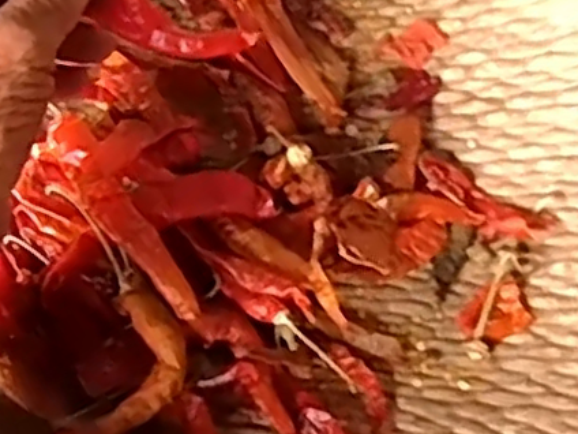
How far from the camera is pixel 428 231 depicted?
15.06 inches

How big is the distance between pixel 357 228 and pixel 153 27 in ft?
0.393

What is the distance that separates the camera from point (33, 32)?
24.3 cm

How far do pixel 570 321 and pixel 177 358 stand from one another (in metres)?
0.165

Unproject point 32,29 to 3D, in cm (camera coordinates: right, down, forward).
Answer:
(-7.7, -5.7, 24.3)

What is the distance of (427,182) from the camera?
1.265 ft

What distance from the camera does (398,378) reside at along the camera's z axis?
0.362 m

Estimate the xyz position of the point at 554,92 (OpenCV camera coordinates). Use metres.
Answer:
(0.112, -0.055, 0.395)

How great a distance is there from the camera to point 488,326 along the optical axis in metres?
0.371

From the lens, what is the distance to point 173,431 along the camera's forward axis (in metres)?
0.323

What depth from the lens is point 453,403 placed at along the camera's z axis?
36.1 cm

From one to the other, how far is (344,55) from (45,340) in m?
0.199

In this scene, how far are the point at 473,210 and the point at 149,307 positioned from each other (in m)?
0.153

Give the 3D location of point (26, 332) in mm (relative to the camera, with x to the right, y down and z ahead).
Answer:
(-105, 47, 327)

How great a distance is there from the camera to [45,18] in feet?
0.828

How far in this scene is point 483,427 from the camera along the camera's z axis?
358mm
